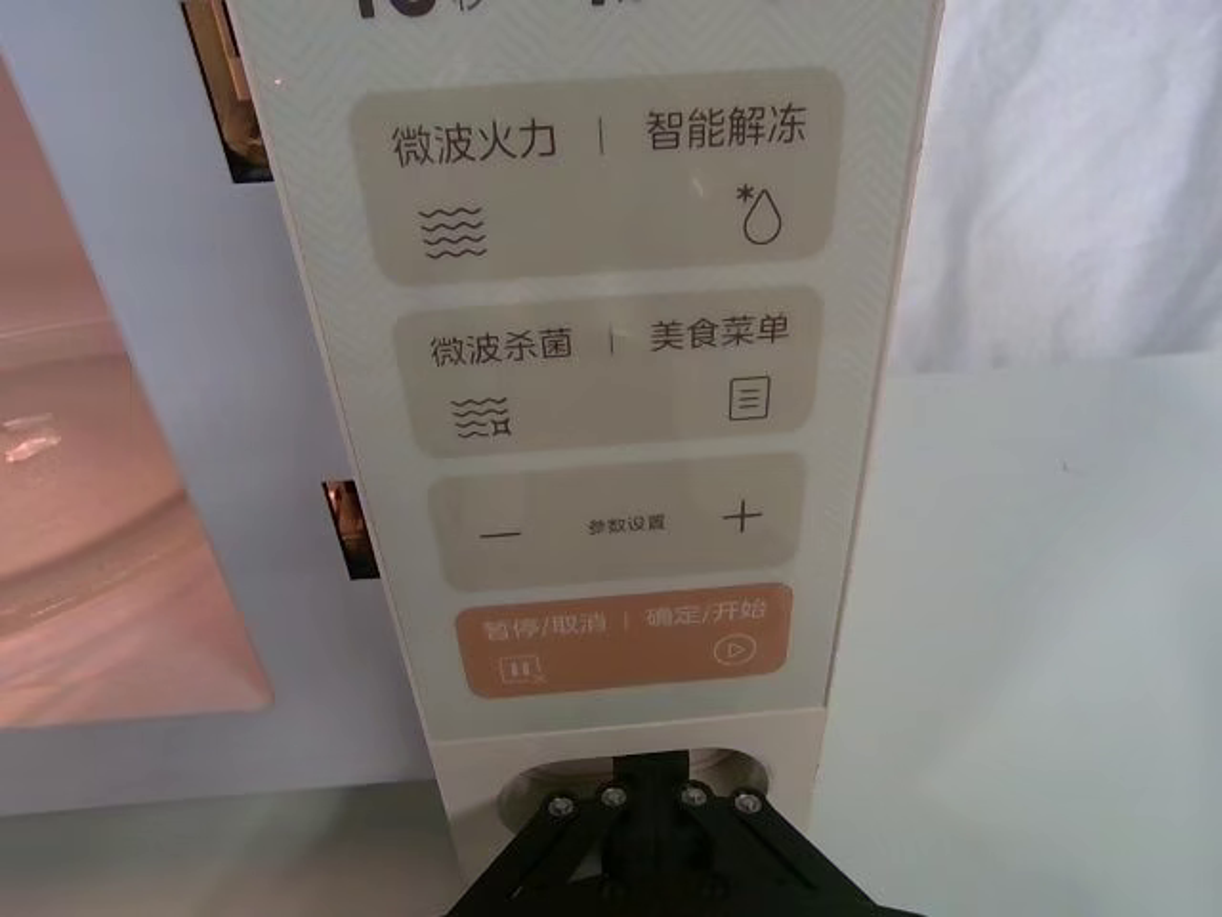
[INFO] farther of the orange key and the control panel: orange key
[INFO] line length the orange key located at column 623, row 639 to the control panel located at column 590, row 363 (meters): 0.054
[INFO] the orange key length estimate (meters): 0.059
